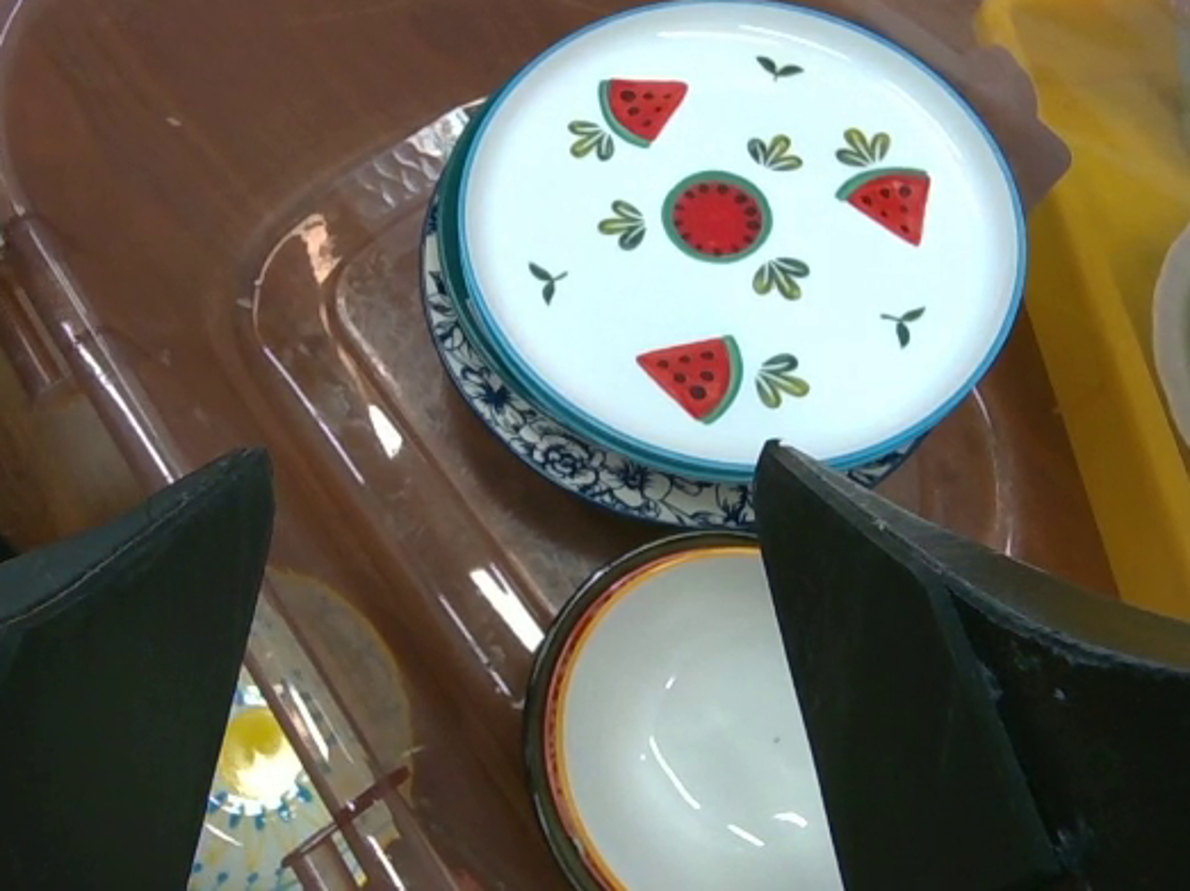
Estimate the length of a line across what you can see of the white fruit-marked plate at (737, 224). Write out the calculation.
True size ≈ 20.5 cm
Edges: (464, 271), (1018, 202)
Apparent size = sqrt((1018 - 464)^2 + (271 - 202)^2) = 558 px
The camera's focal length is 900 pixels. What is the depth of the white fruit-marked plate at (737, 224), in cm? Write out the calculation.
Depth = focal length * true size / apparent size = 900 * 20.5 / 558 = 33.1 cm
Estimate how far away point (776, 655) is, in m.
0.29
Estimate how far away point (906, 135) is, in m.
0.35
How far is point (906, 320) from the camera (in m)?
0.32
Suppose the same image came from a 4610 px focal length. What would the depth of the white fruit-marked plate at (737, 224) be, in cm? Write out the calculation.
Depth = focal length * true size / apparent size = 4610 * 20.5 / 558 = 169.4 cm
